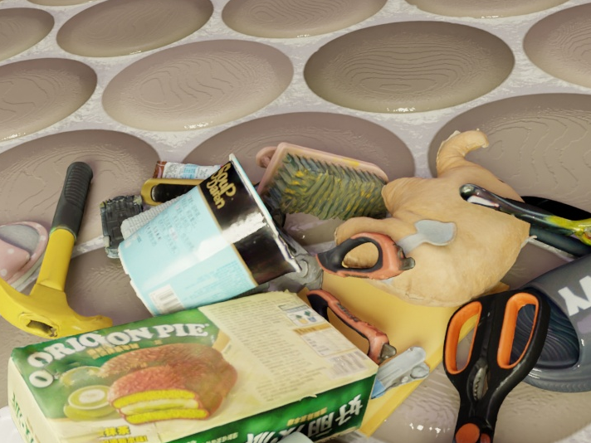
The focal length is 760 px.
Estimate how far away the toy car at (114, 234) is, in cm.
81.0
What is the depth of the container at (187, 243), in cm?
71.5
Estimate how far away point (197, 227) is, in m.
0.558
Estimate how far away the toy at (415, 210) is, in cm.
68.0
